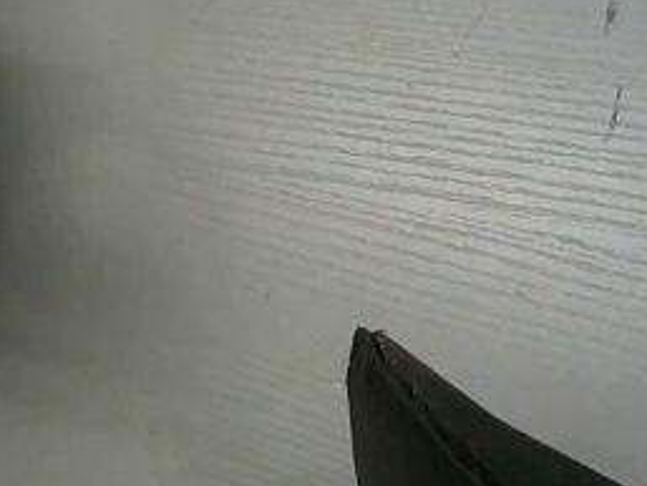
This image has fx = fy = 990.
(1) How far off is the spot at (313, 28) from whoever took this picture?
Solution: 0.340m
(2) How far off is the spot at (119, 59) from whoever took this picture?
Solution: 0.359m
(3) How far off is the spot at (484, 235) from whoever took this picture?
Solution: 0.318m
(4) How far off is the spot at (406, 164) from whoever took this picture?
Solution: 0.327m
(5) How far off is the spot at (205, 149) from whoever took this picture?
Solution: 0.346m
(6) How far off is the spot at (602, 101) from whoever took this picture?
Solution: 0.313m
